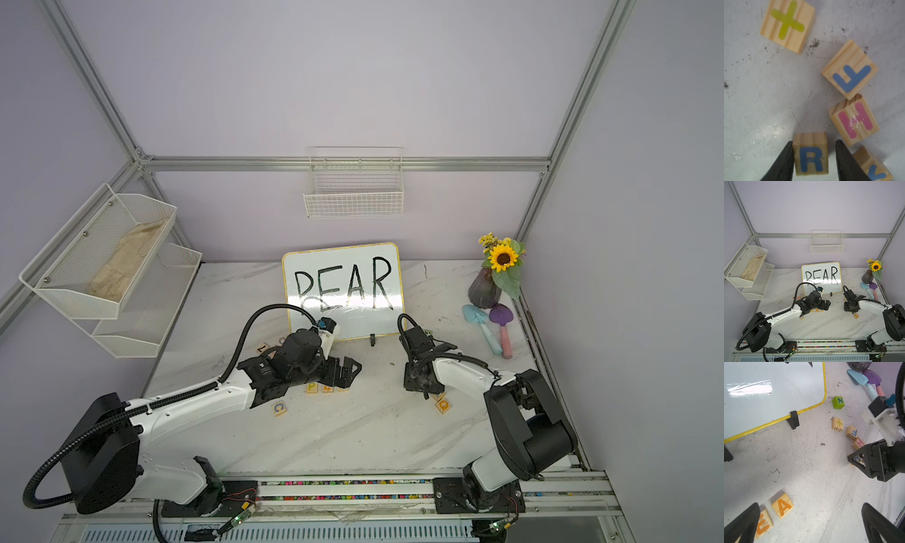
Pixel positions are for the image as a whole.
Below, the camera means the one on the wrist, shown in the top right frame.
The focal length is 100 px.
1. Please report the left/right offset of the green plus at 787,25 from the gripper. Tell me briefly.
I'd say 1.9 centimetres left.
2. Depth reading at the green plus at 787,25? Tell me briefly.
Close to 6.8 centimetres.
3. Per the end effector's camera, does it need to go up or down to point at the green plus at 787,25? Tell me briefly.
Move up in the image.
